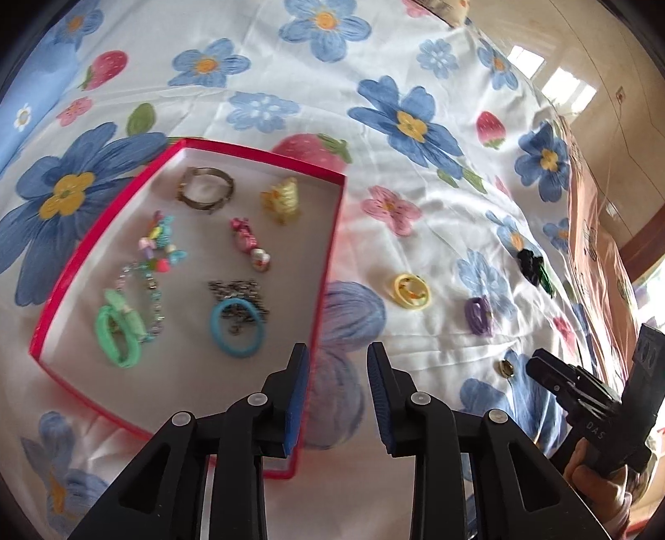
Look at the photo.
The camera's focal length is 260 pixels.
1. please estimate depth for the point at <194, 83>
I need it in centimeters.
30.2 cm
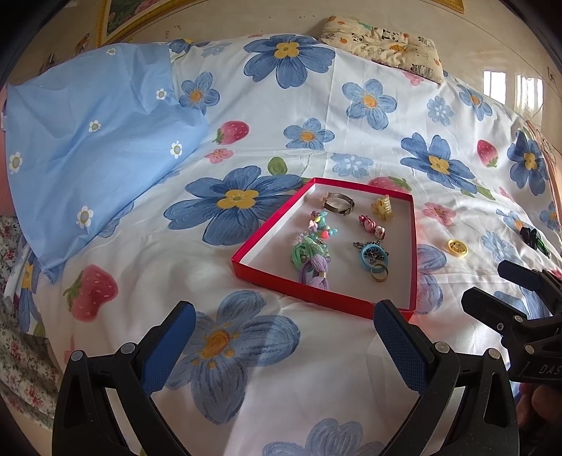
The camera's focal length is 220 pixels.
2. please estimate depth for the point at <359, 132>
I need it in centimeters.
57.4 cm
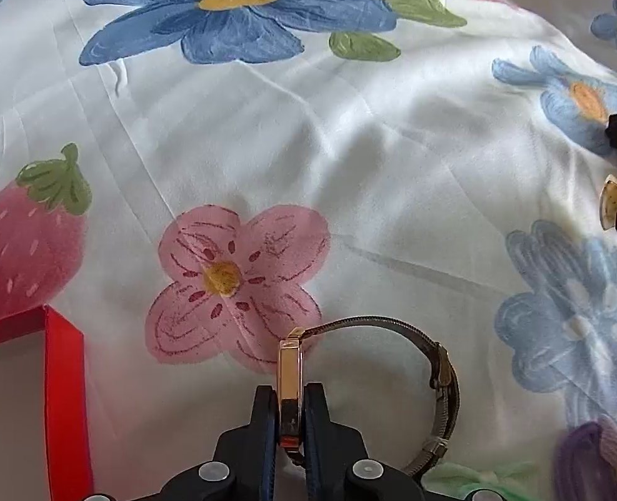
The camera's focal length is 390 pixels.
3. please estimate depth for the point at <568, 62>
I need it in centimeters.
26.2 cm
